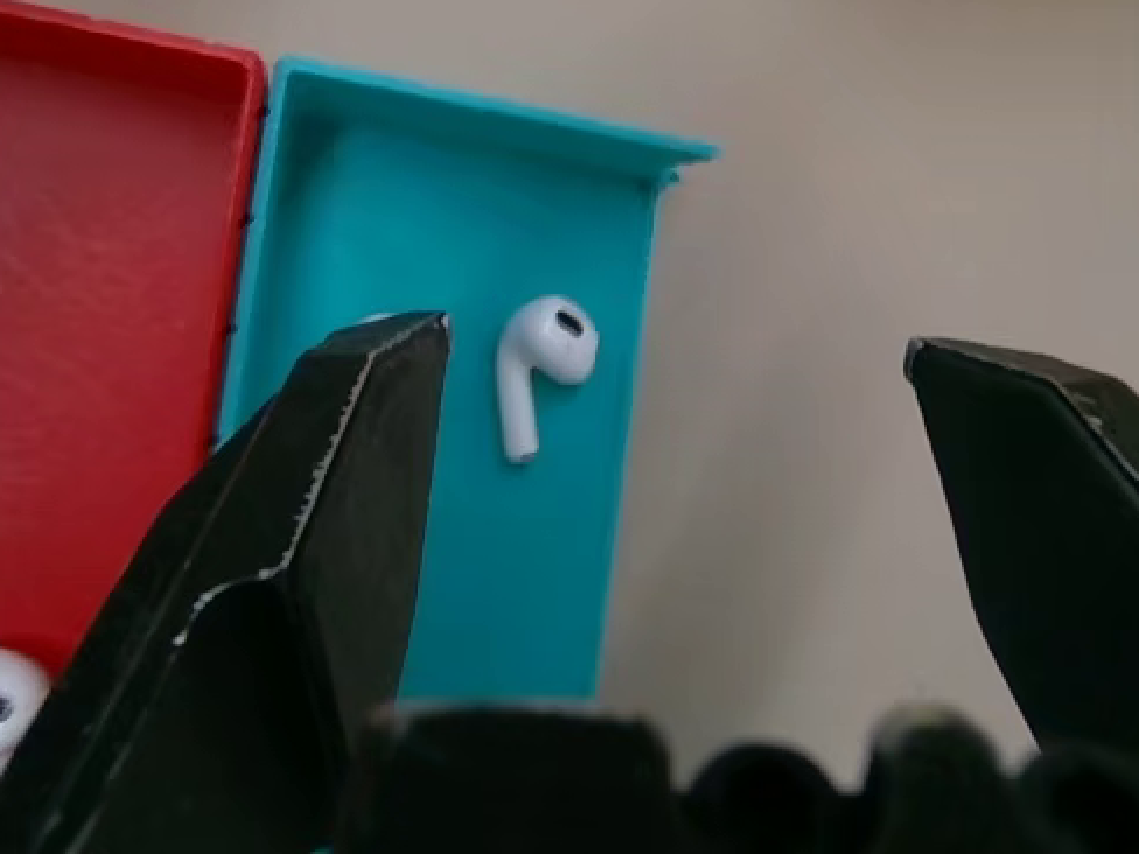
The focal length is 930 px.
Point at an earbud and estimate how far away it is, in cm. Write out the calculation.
Position in the image: (551, 334)
Edges: (502, 416), (577, 306)
Size in pixels = √((577 − 502)² + (416 − 306)²) = 133 px
Real size ≈ 2.4 cm
Distance from the camera = focal length × real size ÷ size in pixels = 930 × 2.4 ÷ 133 = 16.8 cm
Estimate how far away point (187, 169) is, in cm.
15.1
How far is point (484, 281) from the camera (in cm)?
16.7
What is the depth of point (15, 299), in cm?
14.5
